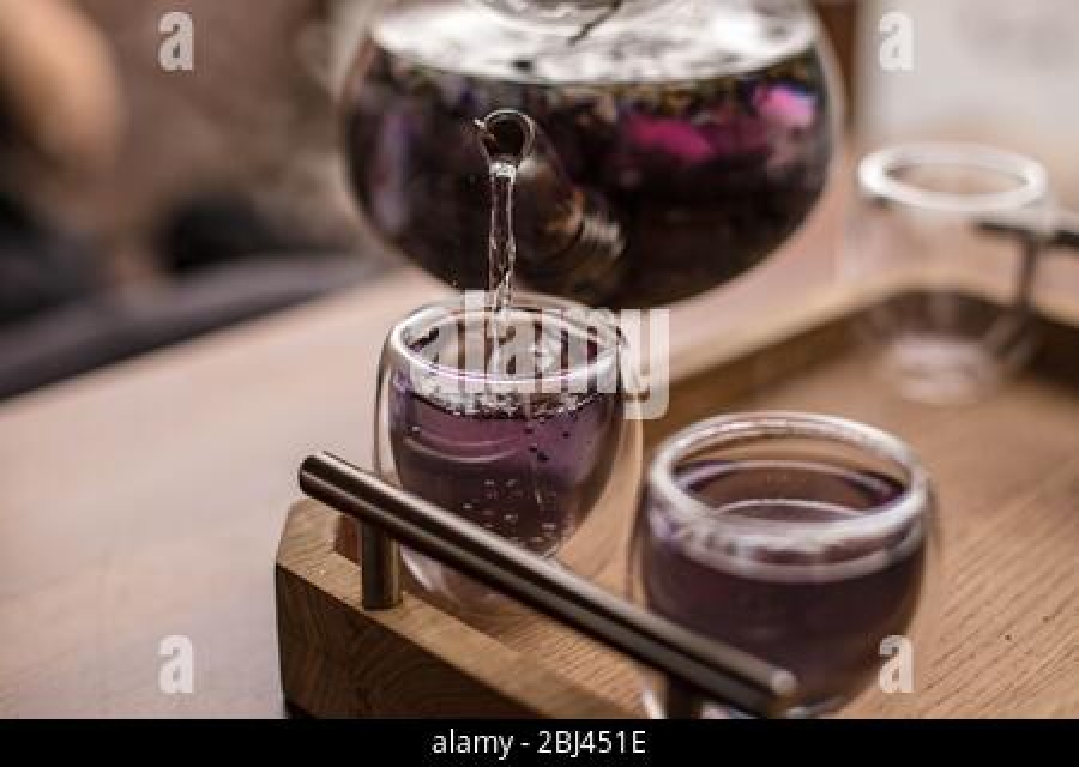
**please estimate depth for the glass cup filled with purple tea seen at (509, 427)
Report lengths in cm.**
Looks like 59.8 centimetres.

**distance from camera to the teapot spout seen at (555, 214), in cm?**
Around 66.4 centimetres.

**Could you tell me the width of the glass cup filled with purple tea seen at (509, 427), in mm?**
Best guess: 62 millimetres.

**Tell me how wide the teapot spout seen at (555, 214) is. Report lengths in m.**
It measures about 0.023 metres.

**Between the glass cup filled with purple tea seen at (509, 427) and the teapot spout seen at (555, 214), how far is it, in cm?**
Approximately 8.6 centimetres.

